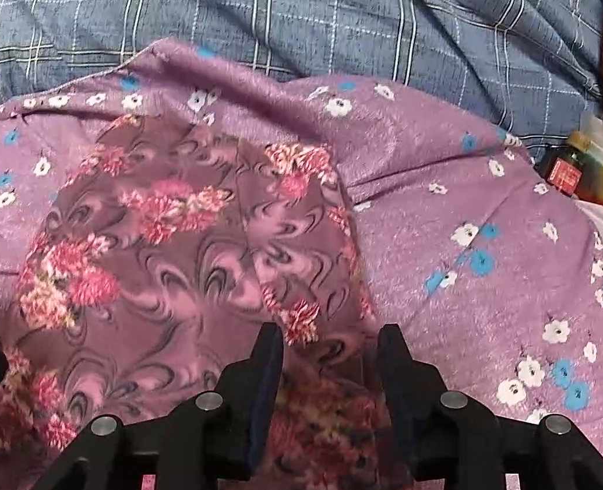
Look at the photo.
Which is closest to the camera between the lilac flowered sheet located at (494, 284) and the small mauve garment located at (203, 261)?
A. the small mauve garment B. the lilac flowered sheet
A
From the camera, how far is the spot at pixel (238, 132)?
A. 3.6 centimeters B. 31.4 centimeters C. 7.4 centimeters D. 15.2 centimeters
B
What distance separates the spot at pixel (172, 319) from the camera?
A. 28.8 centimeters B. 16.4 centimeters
B
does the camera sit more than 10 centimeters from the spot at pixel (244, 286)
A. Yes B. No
A
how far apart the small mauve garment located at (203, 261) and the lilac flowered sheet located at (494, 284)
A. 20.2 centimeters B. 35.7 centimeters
A
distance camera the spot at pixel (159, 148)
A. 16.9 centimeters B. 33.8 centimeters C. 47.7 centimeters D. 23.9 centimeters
D
